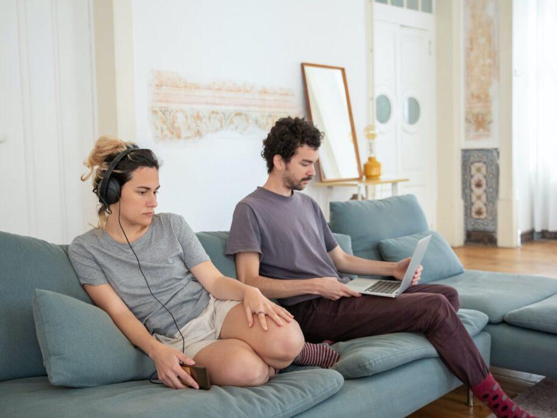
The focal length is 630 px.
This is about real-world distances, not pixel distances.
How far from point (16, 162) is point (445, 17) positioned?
4.98 meters

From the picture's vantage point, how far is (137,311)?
197 cm

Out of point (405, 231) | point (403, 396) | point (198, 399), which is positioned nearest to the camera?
point (198, 399)

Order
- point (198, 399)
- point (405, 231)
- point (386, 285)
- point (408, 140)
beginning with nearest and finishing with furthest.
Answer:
1. point (198, 399)
2. point (386, 285)
3. point (405, 231)
4. point (408, 140)

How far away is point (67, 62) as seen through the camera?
12.8 feet

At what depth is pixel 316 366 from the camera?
6.89 ft

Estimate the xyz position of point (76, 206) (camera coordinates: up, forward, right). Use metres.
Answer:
(0.02, 3.95, -1.28)

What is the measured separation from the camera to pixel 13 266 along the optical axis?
6.04 feet

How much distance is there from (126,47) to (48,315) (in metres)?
2.66

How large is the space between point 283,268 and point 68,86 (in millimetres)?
2229

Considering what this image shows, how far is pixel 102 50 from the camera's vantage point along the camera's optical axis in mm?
3938

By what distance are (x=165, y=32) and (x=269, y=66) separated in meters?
1.01

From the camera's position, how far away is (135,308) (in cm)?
197

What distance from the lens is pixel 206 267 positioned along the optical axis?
211 centimetres

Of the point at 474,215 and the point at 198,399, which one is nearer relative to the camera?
the point at 198,399

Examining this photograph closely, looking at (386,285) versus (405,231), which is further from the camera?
(405,231)

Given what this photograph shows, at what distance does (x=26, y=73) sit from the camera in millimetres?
3712

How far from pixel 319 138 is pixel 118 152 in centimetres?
96

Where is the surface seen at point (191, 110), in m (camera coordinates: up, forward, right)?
(0.69, 4.38, -0.61)

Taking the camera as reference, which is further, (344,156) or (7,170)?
(344,156)

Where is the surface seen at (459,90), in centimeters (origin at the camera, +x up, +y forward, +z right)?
(131, 696, 201)

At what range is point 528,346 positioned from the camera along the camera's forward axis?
2.57m

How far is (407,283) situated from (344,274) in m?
0.44
